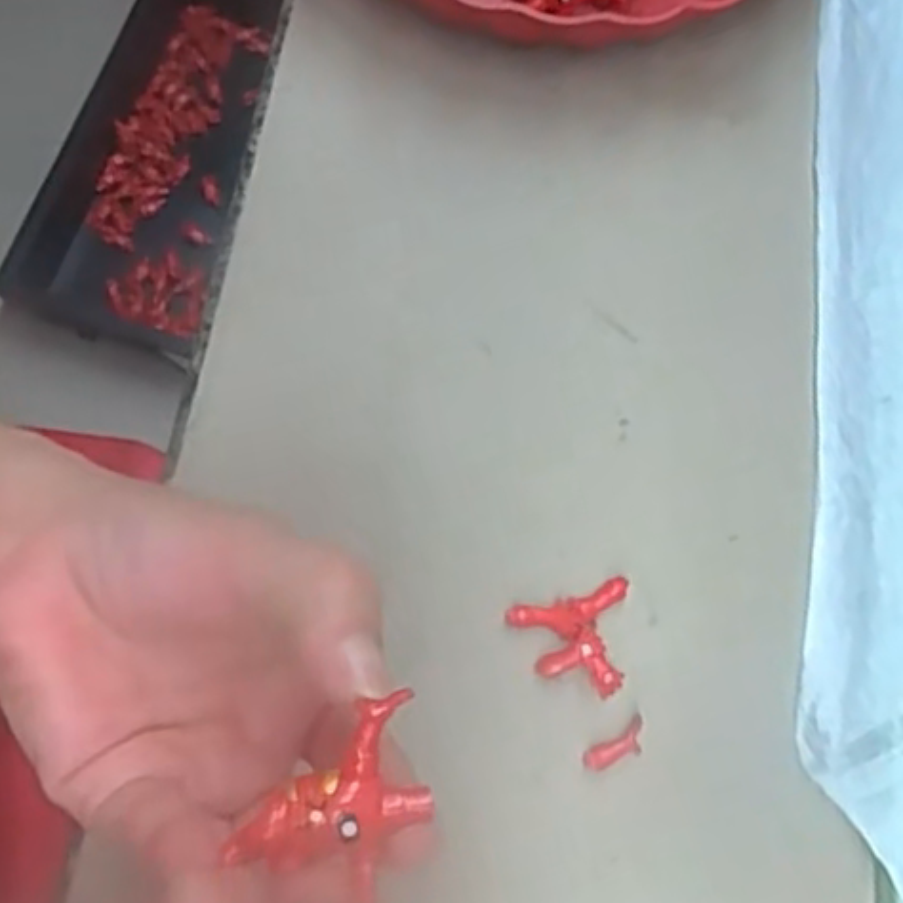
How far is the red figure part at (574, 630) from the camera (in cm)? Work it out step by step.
Opposite edges: (507, 610), (620, 688)
Actual size ≈ 4.5 cm
Size in pixels = √((620 - 507)² + (688 - 610)²) = 137 px
Focal length ≈ 1100 px
Depth = focal length · actual size / size in pixels = 1100 · 4.5 / 137 = 36.1 cm
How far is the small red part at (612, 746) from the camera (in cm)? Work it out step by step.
Opposite edges: (583, 766), (642, 723)
Actual size ≈ 2.3 cm
Size in pixels = √((642 - 583)² + (766 - 723)²) = 73 px
Depth = focal length · actual size / size in pixels = 1100 · 2.3 / 73 = 34.7 cm
